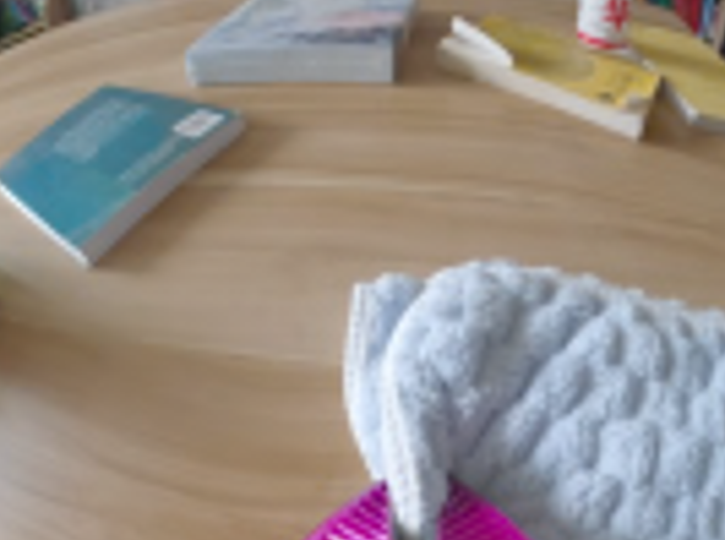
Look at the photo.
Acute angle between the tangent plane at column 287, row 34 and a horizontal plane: 3°
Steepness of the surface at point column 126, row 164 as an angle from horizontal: 1°
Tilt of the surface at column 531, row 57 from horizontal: 3°
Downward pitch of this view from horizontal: 49°
